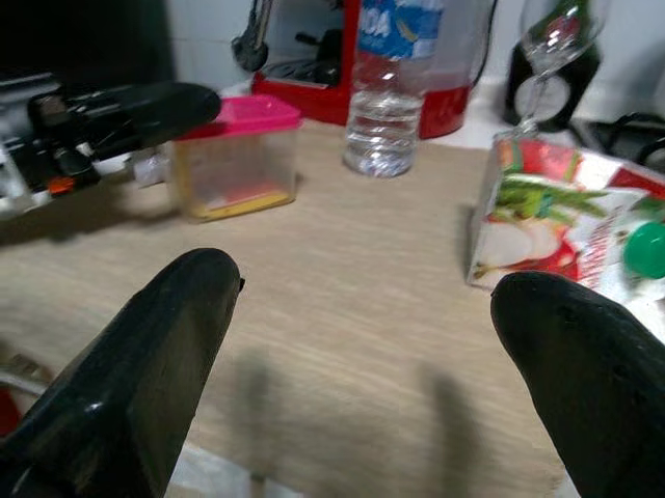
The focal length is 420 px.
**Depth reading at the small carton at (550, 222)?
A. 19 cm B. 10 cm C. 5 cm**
A

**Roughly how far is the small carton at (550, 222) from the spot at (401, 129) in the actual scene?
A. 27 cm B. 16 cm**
B

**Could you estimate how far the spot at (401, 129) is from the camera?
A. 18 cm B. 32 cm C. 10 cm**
B

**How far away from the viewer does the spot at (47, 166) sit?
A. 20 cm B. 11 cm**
A

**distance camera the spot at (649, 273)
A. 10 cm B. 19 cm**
B

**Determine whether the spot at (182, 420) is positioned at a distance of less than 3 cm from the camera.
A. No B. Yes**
A

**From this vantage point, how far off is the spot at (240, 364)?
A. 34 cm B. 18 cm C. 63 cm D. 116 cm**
B

